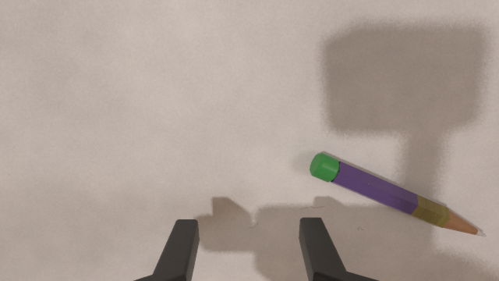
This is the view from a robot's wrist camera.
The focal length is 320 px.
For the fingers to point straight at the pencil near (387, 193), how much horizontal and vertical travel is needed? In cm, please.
Right 6 cm; up 1 cm.

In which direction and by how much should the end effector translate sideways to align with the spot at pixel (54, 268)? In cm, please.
Left 10 cm.

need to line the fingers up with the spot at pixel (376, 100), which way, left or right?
Right.

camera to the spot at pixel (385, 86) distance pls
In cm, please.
Approximately 12 cm.

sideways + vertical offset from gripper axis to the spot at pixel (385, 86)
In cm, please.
Right 5 cm; up 5 cm.

